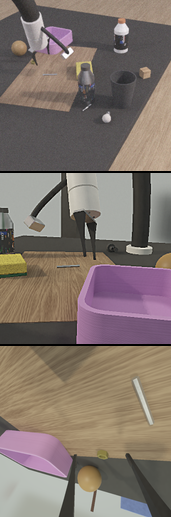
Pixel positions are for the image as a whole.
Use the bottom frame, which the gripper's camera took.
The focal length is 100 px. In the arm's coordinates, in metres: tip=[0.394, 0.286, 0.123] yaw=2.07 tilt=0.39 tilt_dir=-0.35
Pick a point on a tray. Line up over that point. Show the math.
Tray: pixel (36, 448)
Spot straight below the gripper: (104, 434)
Gap right in the image ~ -0.119 m
Gap up in the image ~ -0.040 m
Image right, in the arm's axes = (cos(yaw), sin(yaw)) = (cos(2.07), sin(2.07)) = (-0.479, 0.878)
Image up, in the arm's axes = (-sin(yaw), cos(yaw)) = (-0.878, -0.479)
Move = gap right * image right + gap up * image up = -0.119 * (-0.479, 0.878) + (-0.040) * (-0.878, -0.479) = (0.092, -0.085) m
New position = tip + move = (0.394, 0.286) + (0.092, -0.085) = (0.486, 0.201) m
Distance to move = sqrt(0.092**2 + (-0.085)**2) = 0.125 m
Lined up already (within 0.02 m)? 0.125 >= 0.02, so no
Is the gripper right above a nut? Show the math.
Nut: pixel (103, 453)
Spot straight below the gripper: (104, 434)
Gap right in the image ~ 0.008 m
Gap up in the image ~ -0.051 m
Image right, in the arm's axes = (cos(yaw), sin(yaw)) = (cos(2.07), sin(2.07)) = (-0.479, 0.878)
Image up, in the arm's axes = (-sin(yaw), cos(yaw)) = (-0.878, -0.479)
Move = gap right * image right + gap up * image up = 0.008 * (-0.479, 0.878) + (-0.051) * (-0.878, -0.479) = (0.041, 0.031) m
New position = tip + move = (0.394, 0.286) + (0.041, 0.031) = (0.435, 0.317) m
Distance to move = sqrt(0.041**2 + 0.031**2) = 0.051 m
Lined up (within 0.02 m)? 0.051 >= 0.02, so no
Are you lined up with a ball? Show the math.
Ball: pixel (89, 478)
Spot straight below the gripper: (104, 434)
Gap right in the image ~ -0.008 m
Gap up in the image ~ -0.136 m
Image right, in the arm's axes = (cos(yaw), sin(yaw)) = (cos(2.07), sin(2.07)) = (-0.479, 0.878)
Image up, in the arm's axes = (-sin(yaw), cos(yaw)) = (-0.878, -0.479)
Move = gap right * image right + gap up * image up = -0.008 * (-0.479, 0.878) + (-0.136) * (-0.878, -0.479) = (0.123, 0.058) m
New position = tip + move = (0.394, 0.286) + (0.123, 0.058) = (0.517, 0.344) m
Distance to move = sqrt(0.123**2 + 0.058**2) = 0.136 m
Lined up (within 0.02 m)? 0.136 >= 0.02, so no
